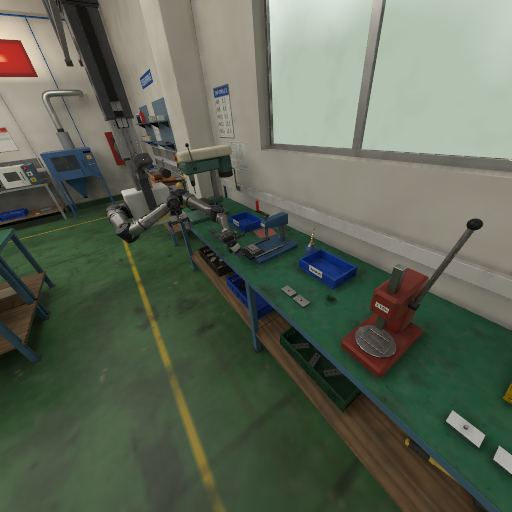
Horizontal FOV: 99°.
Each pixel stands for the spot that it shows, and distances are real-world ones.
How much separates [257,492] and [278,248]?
1.40 m

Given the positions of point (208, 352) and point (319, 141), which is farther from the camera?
point (208, 352)

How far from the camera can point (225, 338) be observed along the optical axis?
2.02m

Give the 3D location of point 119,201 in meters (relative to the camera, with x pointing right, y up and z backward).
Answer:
(-3.806, 1.520, -6.053)

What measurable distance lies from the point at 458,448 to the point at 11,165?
7315mm

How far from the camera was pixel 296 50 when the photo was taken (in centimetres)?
141.9

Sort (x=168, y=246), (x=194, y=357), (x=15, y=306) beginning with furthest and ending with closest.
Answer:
(x=168, y=246)
(x=15, y=306)
(x=194, y=357)

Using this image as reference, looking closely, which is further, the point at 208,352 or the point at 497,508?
the point at 208,352

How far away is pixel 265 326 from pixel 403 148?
149.2 cm

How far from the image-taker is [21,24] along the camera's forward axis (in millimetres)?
4093

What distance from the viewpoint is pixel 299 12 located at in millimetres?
1314

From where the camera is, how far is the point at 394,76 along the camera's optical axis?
41.35 inches

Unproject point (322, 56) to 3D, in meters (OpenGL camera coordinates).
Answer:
(0.397, 1.191, -1.296)

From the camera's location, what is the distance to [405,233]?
3.787ft

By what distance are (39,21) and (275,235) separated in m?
6.62

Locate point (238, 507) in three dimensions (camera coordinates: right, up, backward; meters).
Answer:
(-0.092, -1.322, -1.141)

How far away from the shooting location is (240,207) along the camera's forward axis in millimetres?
2463

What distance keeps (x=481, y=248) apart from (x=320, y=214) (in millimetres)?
847

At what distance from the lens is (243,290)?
2.18 metres

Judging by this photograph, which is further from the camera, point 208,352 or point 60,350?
point 60,350

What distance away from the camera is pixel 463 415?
2.304ft

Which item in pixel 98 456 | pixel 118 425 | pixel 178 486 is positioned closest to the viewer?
pixel 178 486

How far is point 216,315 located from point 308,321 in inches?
55.41
